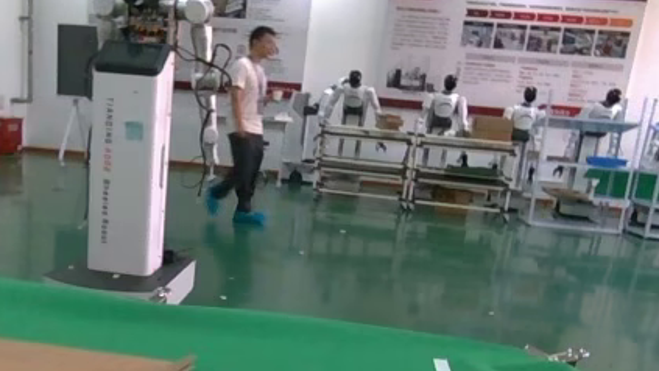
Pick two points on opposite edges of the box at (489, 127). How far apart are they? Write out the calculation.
True span ≈ 37.6 cm
Opposite edges: (472, 126), (511, 130)
Apparent span = √((511 − 472)² + (130 − 126)²) = 39 px
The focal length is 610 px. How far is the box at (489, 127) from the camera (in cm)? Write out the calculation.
Depth = focal length × true span / apparent span = 610 × 37.6 / 39 = 588.1 cm
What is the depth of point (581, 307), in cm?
352.2
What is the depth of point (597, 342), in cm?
303.5
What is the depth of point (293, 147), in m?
6.523
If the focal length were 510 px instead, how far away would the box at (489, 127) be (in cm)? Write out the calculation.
Depth = focal length × true span / apparent span = 510 × 37.6 / 39 = 491.7 cm
